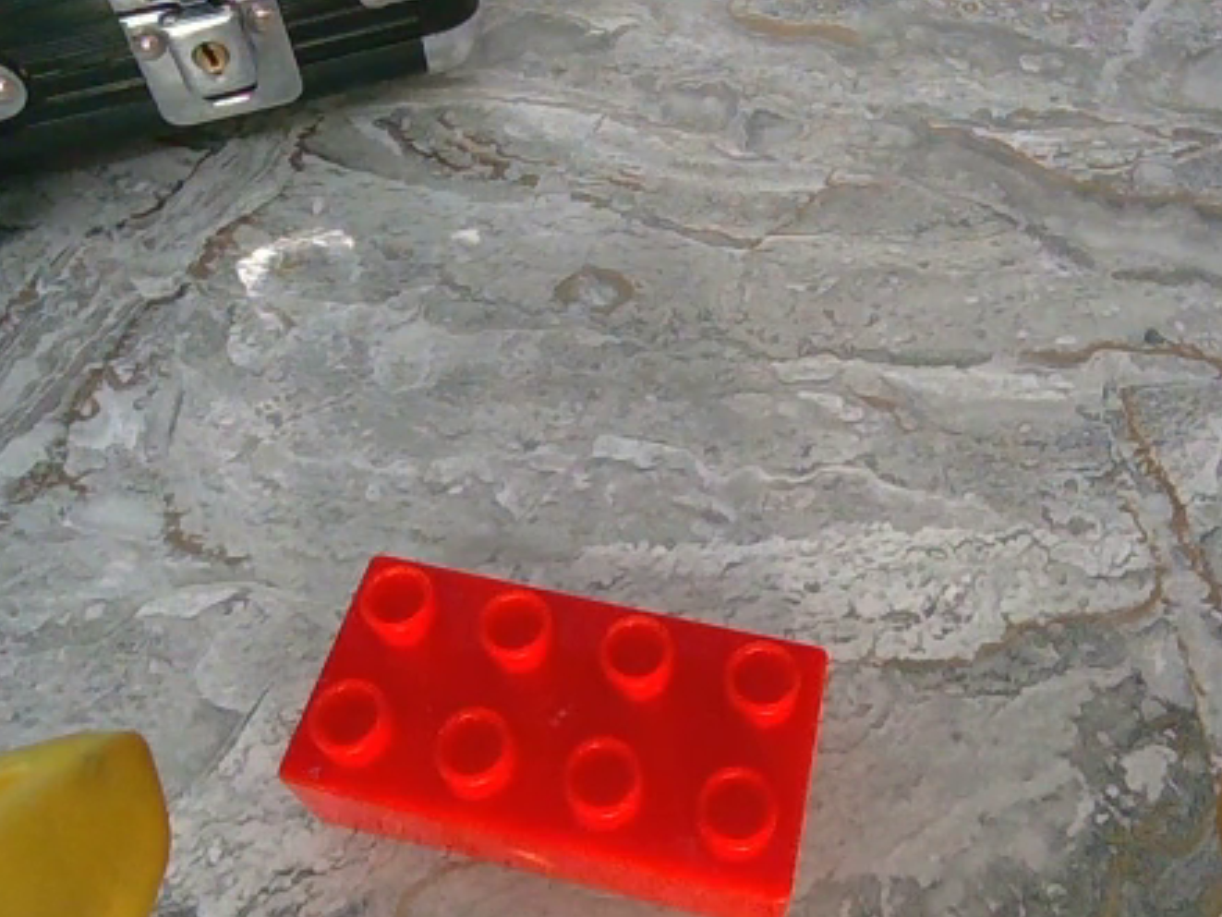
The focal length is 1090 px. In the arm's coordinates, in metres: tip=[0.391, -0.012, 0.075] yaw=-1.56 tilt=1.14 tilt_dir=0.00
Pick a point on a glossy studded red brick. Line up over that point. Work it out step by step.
Glossy studded red brick: at (561, 738)
Going straight down, the gripper lands at: (695, 898)
Gap right in the image ≈ -0.017 m
Gap up in the image ≈ 0.018 m
Image right, in the arm's axes = (cos(yaw), sin(yaw)) = (cos(-1.56), sin(-1.56)) = (0.011, -1.000)
Image up, in the arm's axes = (-sin(yaw), cos(yaw)) = (1.000, 0.011)
Move = gap right · image right + gap up · image up = -0.017 · (0.011, -1.000) + 0.018 · (1.000, 0.011) = (0.018, 0.017) m
New position = tip + move = (0.391, -0.012) + (0.018, 0.017) = (0.409, 0.005) m
Distance to move = √(0.018² + 0.017²) = 0.025 m
Lined up before moving (within 0.02 m)? 0.025 ≥ 0.02, so no
